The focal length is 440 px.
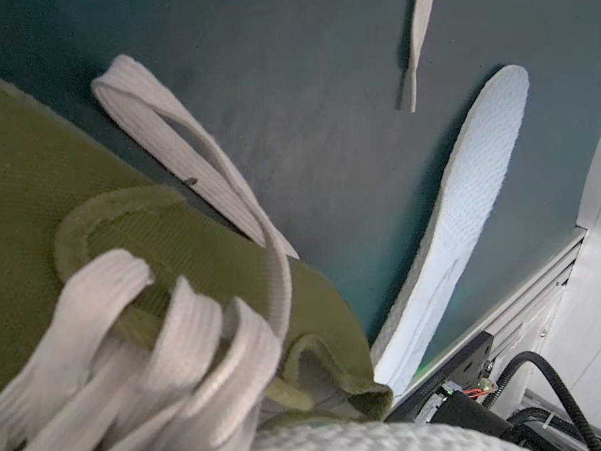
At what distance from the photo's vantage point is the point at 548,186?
0.48 m

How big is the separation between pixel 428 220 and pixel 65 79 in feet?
0.87

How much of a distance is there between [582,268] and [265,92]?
1.959 ft

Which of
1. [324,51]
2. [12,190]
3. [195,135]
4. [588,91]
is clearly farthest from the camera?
[588,91]

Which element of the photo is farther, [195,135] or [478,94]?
[478,94]

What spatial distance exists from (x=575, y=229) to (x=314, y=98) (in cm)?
50.8

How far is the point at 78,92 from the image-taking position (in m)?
0.13

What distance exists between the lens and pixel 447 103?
299 millimetres

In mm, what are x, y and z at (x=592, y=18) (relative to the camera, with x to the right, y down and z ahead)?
(206, -141, 407)

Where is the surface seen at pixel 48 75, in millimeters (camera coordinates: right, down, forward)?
(-75, -43, 122)

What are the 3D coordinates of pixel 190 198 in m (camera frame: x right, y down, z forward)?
(-0.044, -0.010, 0.174)

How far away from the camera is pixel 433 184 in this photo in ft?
1.06

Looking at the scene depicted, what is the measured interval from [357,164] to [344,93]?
0.130 ft

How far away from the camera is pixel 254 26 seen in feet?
0.57

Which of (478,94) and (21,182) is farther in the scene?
(478,94)

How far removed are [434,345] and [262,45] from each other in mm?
334

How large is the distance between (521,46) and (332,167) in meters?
0.18

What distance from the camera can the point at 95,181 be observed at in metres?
0.11

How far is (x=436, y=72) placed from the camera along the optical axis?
0.28 meters

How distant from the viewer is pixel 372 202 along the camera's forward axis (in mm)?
276

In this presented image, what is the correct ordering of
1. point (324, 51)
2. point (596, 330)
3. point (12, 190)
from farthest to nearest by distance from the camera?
point (596, 330)
point (324, 51)
point (12, 190)

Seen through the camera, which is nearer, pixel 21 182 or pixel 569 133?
pixel 21 182

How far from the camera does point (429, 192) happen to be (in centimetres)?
32.4
